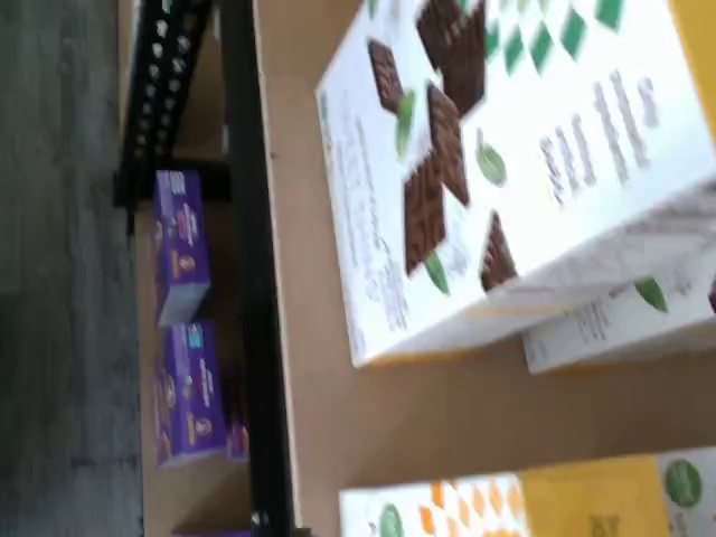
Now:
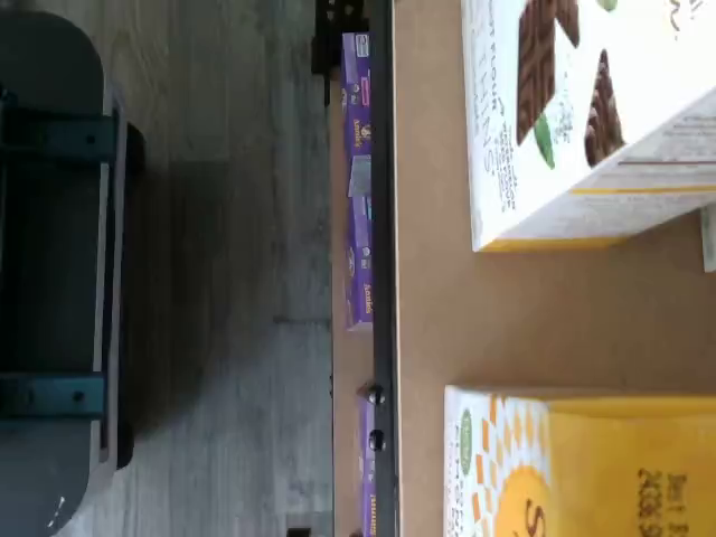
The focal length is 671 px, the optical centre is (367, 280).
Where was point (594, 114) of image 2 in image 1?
[488, 256]
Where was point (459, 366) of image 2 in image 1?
[349, 474]
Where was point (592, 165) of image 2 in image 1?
[487, 291]
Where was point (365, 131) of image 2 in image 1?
[183, 261]
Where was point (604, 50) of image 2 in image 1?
[495, 211]
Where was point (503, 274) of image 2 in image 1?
[380, 386]
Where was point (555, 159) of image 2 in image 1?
[449, 287]
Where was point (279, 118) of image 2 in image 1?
[77, 248]
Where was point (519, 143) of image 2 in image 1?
[408, 275]
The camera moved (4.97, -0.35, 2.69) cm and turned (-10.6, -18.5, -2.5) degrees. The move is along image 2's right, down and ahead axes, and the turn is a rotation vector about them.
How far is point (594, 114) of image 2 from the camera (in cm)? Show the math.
In image 1: (488, 256)
Lens distortion: small
With the camera's turn undone = (488, 256) rotated by (10.6, 18.5, 2.5) degrees = (746, 129)
Disparity in x = 746 - 594 = 152 px
Pixels from centre = 746 - 367 = 379 px
Depth = (focal length * move right - pixels from centre * move ahead) / disparity = (671 * 4.97 - 379 * 2.69) / 152 = (3334.87 - 1019.51) / 152 = 2315.36 / 152 = 15.2 cm
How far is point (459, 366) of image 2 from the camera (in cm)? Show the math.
In image 1: (349, 474)
Lens distortion: small
With the camera's turn undone = (349, 474) rotated by (10.6, 18.5, 2.5) degrees = (563, 353)
Disparity in x = 563 - 459 = 104 px
Pixels from centre = 563 - 367 = 196 px
Depth = (focal length * move right - pixels from centre * move ahead) / disparity = (671 * 4.97 - 196 * 2.69) / 104 = (3334.87 - 527.24) / 104 = 2807.63 / 104 = 27.0 cm
